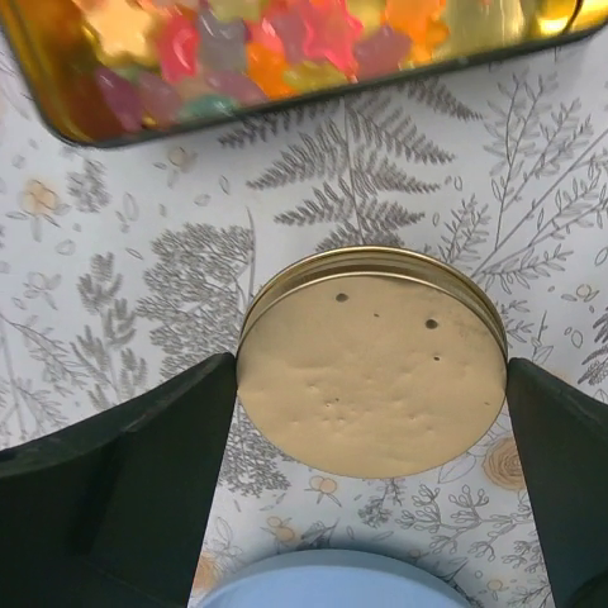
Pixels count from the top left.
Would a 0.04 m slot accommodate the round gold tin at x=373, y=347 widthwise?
No.
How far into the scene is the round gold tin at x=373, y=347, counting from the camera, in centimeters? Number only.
14.2
